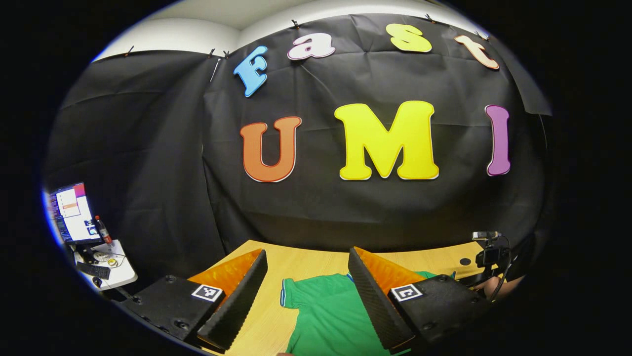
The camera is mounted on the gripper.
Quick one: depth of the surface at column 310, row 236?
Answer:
around 23.7 in
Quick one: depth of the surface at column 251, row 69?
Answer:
around 21.5 in
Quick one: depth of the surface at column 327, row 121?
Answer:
around 20.3 in
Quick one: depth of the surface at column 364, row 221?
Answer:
around 21.0 in
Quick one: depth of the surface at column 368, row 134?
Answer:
around 18.7 in
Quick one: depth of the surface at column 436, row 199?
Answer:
around 17.4 in
